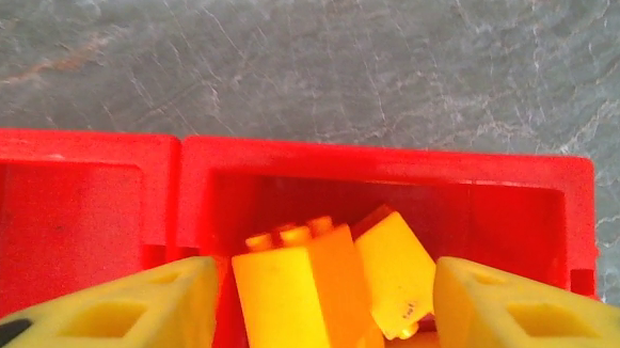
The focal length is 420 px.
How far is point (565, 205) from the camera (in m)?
0.118
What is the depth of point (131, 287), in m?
0.074
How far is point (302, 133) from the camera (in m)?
0.199
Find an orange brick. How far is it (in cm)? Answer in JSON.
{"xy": [301, 296], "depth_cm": 12.9}
